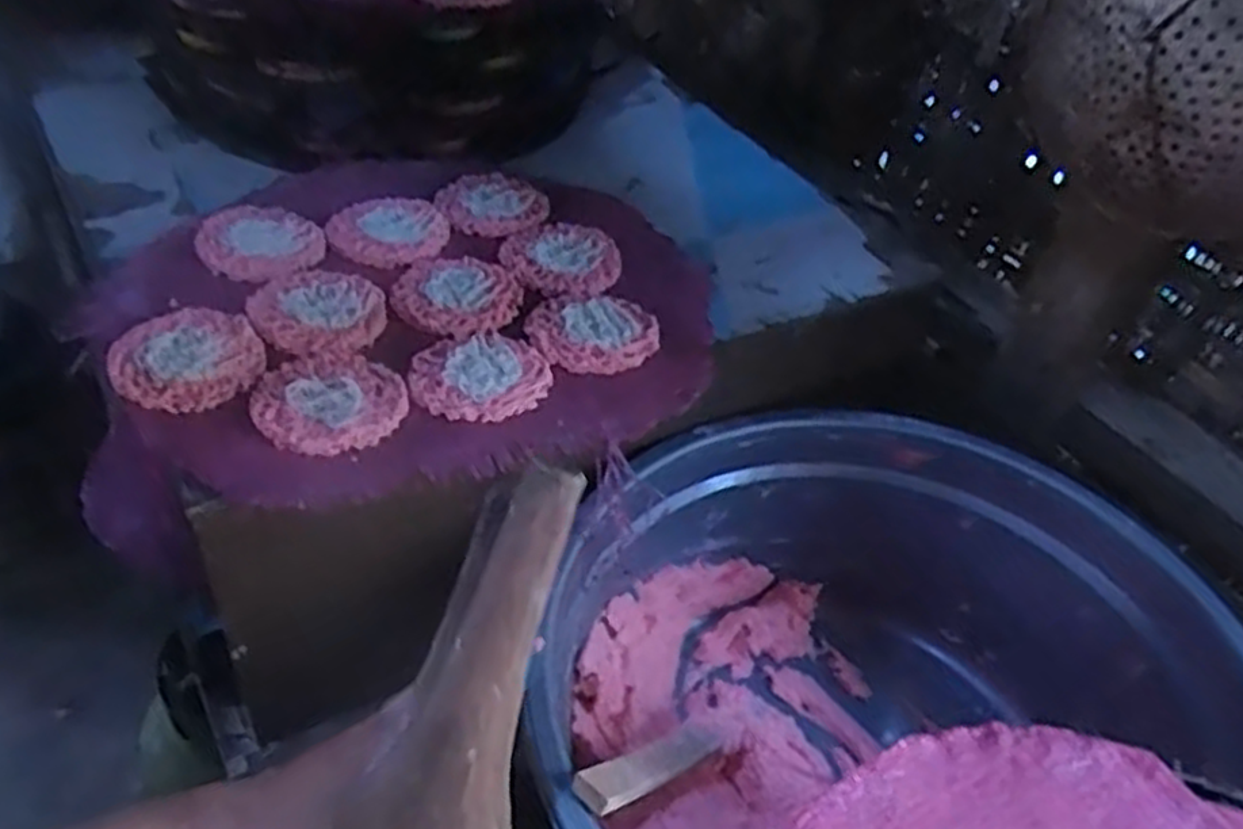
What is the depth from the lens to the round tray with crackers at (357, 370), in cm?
60.5
